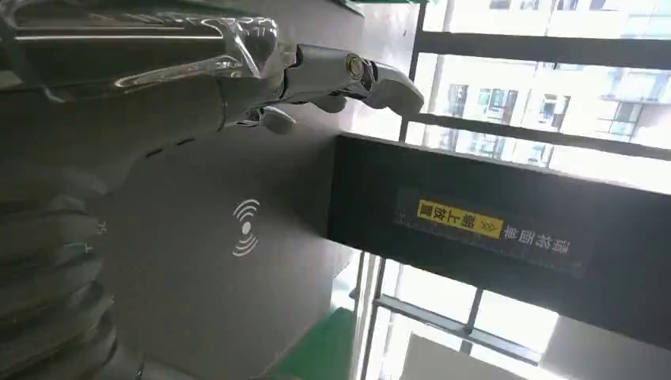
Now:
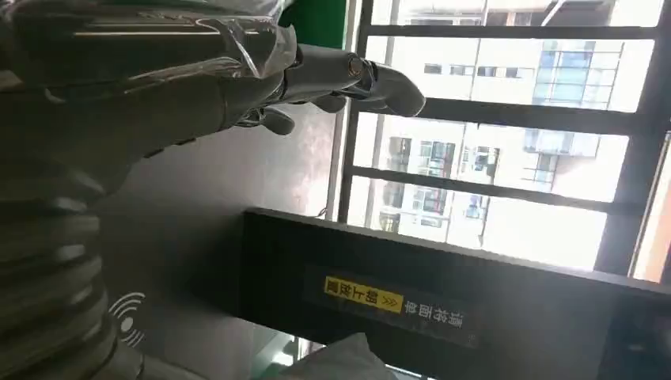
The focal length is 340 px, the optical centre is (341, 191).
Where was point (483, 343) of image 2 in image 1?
[589, 271]
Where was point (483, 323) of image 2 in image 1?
[591, 250]
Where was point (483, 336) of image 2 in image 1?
[589, 264]
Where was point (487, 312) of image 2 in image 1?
[599, 239]
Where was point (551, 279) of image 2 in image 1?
out of view
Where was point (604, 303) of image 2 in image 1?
out of view
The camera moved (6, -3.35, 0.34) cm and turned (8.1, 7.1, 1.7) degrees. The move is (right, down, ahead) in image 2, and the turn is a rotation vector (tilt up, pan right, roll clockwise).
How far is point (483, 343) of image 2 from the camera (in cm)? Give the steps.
In image 1: (589, 271)
Lens distortion: small
Without the rotation = (589, 271) rotated by (-8.1, -7.1, -1.7) degrees = (541, 309)
Shift in x = 541 - 483 = 58 px
Pixels from centre = 541 - 341 = 200 px
Depth = (focal length * move right - pixels from centre * move ahead) / shift = (340 * 6 - 200 * 0.34) / 58 = (2040 - 68) / 58 = 1972 / 58 = 34.0 cm
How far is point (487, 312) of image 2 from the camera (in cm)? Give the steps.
In image 1: (599, 239)
Lens distortion: small
Without the rotation = (599, 239) rotated by (-8.1, -7.1, -1.7) degrees = (546, 277)
Shift in x = 546 - 487 = 59 px
Pixels from centre = 546 - 341 = 205 px
Depth = (focal length * move right - pixels from centre * move ahead) / shift = (340 * 6 - 205 * 0.34) / 59 = (2040 - 69.7) / 59 = 1970.3 / 59 = 33.4 cm
